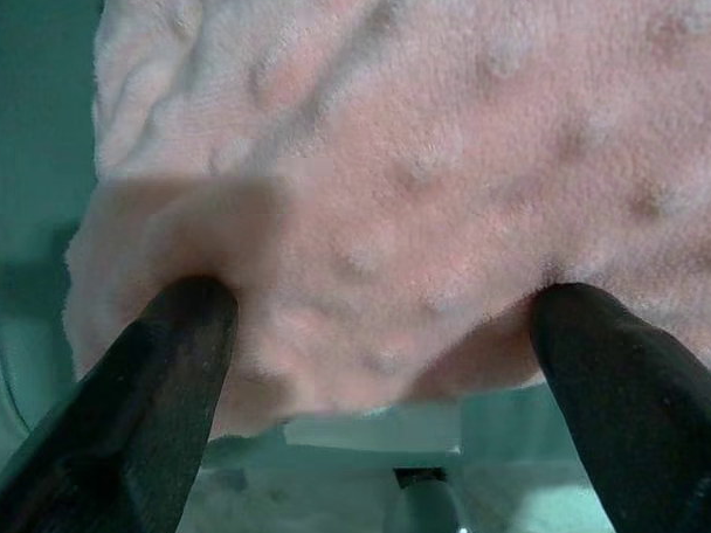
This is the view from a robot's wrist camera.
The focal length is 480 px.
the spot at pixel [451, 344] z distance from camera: 10.3 cm.
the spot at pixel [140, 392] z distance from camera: 6.4 cm.
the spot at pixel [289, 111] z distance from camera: 8.7 cm.
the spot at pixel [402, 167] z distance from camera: 8.2 cm.
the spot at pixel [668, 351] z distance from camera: 7.0 cm.
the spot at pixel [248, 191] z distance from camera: 9.0 cm.
